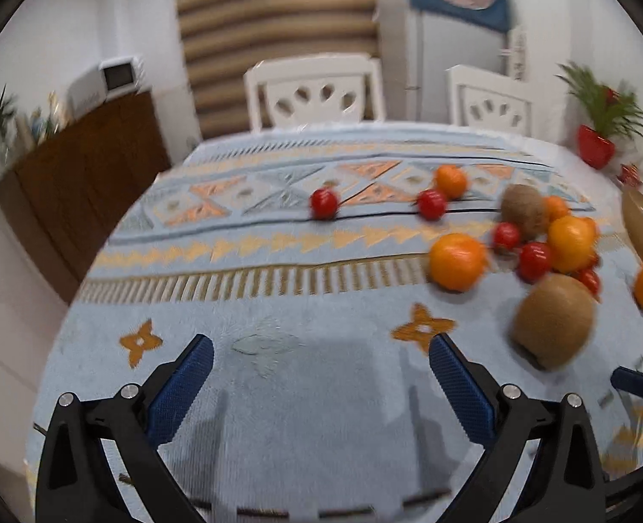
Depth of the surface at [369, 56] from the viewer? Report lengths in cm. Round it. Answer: 131 centimeters
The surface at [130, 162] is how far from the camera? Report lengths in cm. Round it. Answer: 110 centimeters
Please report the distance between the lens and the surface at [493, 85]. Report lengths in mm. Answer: 530 millimeters
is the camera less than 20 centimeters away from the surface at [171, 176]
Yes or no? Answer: no
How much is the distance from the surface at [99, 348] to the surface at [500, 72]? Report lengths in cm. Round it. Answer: 158 centimeters
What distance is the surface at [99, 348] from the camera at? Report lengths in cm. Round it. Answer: 15 centimeters
